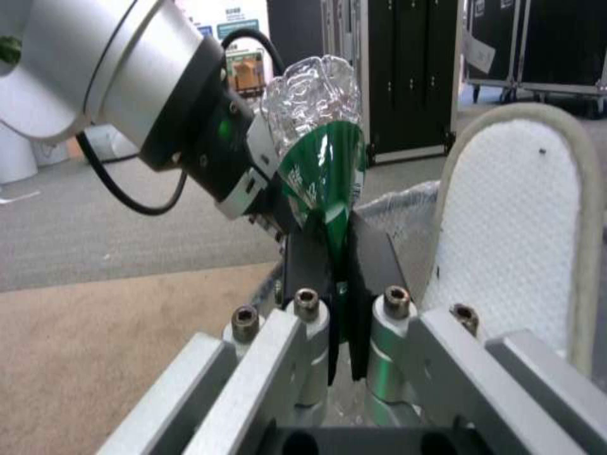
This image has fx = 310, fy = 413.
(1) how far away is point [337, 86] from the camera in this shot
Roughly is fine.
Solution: 12 centimetres
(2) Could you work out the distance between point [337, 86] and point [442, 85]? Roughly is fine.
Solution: 151 centimetres
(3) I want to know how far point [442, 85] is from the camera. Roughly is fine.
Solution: 142 centimetres
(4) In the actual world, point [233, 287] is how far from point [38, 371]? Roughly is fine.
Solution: 43 centimetres
